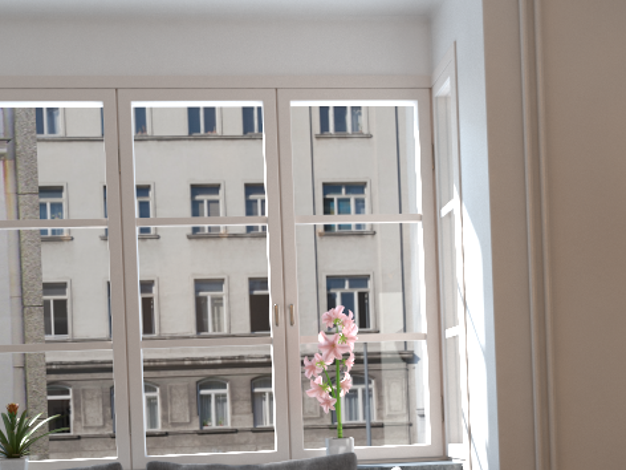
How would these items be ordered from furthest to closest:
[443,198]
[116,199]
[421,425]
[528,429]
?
[421,425]
[443,198]
[116,199]
[528,429]

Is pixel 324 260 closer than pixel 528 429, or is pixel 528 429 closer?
pixel 528 429

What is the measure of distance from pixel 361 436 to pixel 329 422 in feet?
5.68

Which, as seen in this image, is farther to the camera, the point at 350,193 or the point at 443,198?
the point at 350,193

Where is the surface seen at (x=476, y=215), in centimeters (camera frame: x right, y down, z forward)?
(63, -7, 456)

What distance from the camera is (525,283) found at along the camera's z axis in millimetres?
4328

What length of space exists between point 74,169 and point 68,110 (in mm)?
2956

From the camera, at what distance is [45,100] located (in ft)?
17.1

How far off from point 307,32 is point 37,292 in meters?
56.0

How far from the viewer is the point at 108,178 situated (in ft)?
17.0

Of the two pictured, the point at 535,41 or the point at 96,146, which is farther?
the point at 96,146

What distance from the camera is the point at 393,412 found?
57058mm

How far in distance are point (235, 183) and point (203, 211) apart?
7.00 ft

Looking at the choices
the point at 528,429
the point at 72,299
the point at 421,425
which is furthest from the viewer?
the point at 72,299

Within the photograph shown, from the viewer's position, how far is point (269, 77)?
17.5 ft

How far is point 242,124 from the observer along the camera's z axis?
60686 millimetres

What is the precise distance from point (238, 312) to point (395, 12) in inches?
2139

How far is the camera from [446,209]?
16.8 feet

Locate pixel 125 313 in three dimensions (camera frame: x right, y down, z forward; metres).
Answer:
(-0.81, 0.34, 5.13)

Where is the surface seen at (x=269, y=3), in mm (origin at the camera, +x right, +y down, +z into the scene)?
(-179, -967, 5209)

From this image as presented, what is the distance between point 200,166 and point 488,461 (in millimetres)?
56806

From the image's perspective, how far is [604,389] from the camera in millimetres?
4298

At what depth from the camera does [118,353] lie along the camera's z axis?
5.09m
